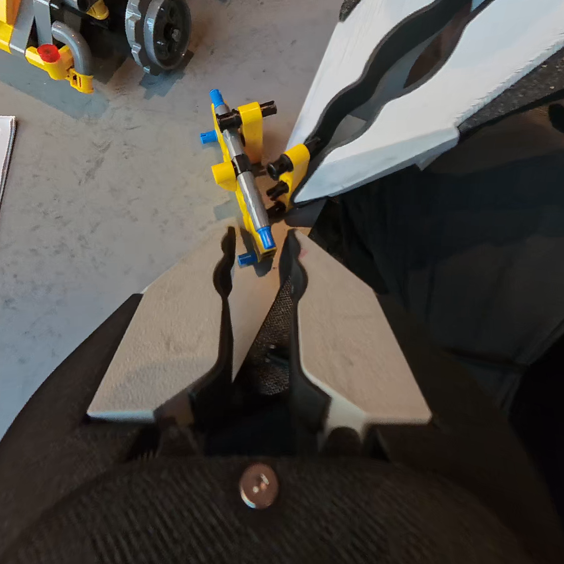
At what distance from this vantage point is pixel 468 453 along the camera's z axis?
0.204 ft

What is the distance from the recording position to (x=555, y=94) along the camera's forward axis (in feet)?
0.318

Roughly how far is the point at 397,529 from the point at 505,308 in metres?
0.271

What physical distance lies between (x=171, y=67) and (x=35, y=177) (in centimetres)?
8.6

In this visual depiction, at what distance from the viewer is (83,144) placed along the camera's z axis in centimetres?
15.0

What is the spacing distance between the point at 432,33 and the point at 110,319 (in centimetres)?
15.0

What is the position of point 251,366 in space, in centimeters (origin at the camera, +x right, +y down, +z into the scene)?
(-1.5, 3.8, 15.3)

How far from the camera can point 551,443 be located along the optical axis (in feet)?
0.737

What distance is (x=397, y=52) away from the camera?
12.1cm

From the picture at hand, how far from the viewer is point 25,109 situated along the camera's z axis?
14.8 centimetres

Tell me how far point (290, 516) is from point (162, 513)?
0.019 metres

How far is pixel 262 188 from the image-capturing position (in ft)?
0.506

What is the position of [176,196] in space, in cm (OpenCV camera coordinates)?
(-5.3, -4.3, 15.2)

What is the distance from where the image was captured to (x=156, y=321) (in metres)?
0.084

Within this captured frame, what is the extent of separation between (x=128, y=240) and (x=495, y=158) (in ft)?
1.024

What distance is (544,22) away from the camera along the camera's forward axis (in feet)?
0.309

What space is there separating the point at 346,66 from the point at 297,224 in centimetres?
6.7

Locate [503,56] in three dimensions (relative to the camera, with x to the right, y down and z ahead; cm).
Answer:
(6.7, -7.0, 9.9)
